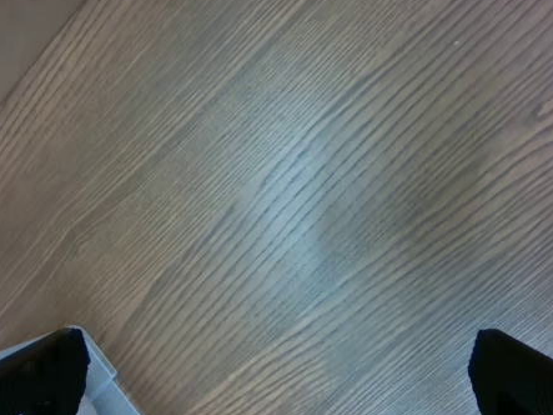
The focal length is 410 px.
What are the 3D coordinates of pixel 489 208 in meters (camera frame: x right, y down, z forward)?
(0.182, 0.001, 0.345)

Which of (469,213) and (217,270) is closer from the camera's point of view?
(469,213)

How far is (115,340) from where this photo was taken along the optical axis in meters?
0.423

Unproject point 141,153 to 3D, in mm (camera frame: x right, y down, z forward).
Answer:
(-135, -54, 402)

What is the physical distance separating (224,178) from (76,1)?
23.2 centimetres

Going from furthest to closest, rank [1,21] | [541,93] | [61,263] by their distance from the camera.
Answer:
[61,263]
[1,21]
[541,93]

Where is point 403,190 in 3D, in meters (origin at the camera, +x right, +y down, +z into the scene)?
(0.112, -0.015, 0.357)

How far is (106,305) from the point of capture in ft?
1.383

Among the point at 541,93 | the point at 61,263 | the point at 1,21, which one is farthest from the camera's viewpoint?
the point at 61,263

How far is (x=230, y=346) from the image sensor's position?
0.398 m

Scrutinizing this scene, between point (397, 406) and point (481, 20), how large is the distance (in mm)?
345

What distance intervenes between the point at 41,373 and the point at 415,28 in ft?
1.198

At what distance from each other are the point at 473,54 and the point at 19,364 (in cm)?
37.5

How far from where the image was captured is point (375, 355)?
0.372 metres

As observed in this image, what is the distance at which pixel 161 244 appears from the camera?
405 mm

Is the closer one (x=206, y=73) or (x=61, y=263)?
(x=206, y=73)

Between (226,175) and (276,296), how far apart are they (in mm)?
125

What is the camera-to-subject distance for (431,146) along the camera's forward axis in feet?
1.150

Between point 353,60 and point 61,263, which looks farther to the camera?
point 61,263

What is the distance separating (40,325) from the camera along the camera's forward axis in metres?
0.439

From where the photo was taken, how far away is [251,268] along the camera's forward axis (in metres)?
0.389

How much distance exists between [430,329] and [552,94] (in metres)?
0.222

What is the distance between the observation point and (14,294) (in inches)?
17.44
